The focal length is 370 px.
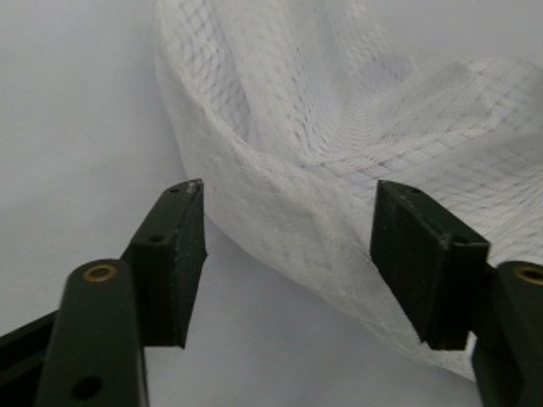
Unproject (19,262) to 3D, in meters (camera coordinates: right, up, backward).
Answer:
(-0.090, -0.021, -0.125)

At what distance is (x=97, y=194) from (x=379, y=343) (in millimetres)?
141

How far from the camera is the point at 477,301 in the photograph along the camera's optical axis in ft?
0.251

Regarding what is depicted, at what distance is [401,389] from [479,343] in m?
0.110

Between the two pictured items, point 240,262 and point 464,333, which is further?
point 240,262

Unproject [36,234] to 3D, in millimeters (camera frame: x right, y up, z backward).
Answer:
(-87, -12, -130)

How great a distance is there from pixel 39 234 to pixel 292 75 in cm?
14.2

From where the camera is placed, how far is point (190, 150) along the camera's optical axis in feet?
0.512

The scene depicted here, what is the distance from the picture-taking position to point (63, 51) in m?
0.160

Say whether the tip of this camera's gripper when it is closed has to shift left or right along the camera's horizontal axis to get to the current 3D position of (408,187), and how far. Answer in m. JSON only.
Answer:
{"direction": "right", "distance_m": 0.032}

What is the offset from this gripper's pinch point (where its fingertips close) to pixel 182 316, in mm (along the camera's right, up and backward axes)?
(-24, -18, 33)

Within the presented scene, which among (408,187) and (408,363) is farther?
(408,363)

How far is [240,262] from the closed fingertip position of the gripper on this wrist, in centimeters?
5.3

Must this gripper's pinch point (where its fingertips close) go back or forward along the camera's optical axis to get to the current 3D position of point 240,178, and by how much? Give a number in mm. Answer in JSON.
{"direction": "forward", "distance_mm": 25}

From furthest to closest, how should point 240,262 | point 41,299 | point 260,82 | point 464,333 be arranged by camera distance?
point 260,82 > point 240,262 > point 41,299 > point 464,333

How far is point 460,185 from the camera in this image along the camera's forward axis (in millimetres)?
210

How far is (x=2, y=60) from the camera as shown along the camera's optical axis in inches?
5.80

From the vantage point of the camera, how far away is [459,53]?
0.962ft

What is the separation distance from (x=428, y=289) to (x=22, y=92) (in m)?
0.165

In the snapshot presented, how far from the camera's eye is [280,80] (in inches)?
7.51

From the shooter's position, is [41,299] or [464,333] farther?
[41,299]

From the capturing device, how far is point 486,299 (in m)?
0.075

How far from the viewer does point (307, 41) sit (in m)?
0.208

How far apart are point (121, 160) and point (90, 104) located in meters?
0.030

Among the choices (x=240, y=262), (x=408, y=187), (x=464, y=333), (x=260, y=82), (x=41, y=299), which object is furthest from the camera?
(x=260, y=82)

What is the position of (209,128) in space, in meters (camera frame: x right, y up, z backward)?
(-0.024, 0.030, -0.143)

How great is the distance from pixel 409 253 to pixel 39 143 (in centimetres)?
14.1
